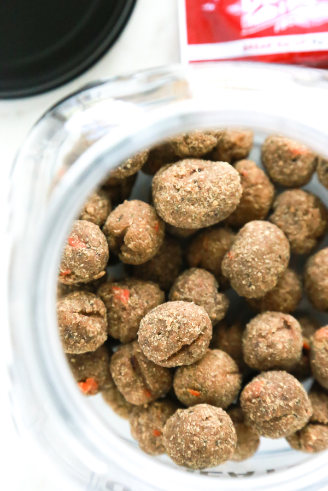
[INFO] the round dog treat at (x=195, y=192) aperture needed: 2.2 centimeters
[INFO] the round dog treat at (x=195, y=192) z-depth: 21.4 centimeters
